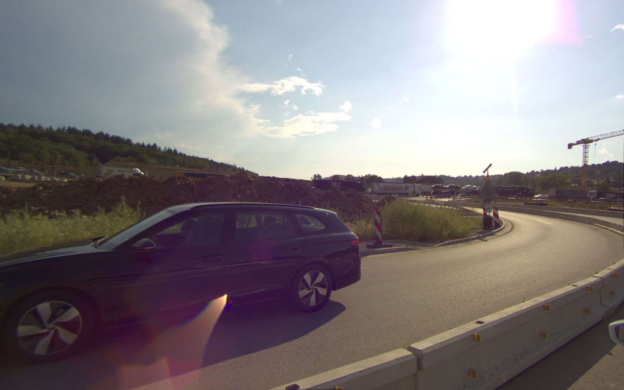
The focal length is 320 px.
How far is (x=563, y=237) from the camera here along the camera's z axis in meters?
13.7

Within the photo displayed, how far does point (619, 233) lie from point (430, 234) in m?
9.96

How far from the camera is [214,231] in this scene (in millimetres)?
3844

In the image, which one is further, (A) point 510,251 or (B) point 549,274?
(A) point 510,251

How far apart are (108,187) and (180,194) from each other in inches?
154

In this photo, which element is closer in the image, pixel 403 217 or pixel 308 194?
pixel 403 217

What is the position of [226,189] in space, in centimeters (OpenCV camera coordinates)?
(-497, -41, 1799)

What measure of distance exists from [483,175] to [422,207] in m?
8.89

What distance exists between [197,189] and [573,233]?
62.1 feet

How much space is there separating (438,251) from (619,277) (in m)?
4.49

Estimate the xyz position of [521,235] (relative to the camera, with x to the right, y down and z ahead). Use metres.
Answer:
(9.26, 1.63, 14.31)

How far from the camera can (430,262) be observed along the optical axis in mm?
7943

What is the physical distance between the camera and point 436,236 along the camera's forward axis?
12802 mm

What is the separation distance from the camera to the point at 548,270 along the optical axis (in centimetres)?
705

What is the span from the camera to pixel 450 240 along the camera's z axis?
1217 cm

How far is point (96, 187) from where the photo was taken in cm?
1717

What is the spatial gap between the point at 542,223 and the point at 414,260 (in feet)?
57.7

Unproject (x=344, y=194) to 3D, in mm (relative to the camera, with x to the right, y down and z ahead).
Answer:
(1962, -174, 20542)

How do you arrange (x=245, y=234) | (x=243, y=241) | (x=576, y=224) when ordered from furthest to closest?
(x=576, y=224)
(x=245, y=234)
(x=243, y=241)

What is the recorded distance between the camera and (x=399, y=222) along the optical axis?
13043 mm

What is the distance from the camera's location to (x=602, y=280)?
484 cm

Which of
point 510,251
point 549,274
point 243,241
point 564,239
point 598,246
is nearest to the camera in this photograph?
point 243,241

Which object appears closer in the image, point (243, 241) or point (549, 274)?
point (243, 241)
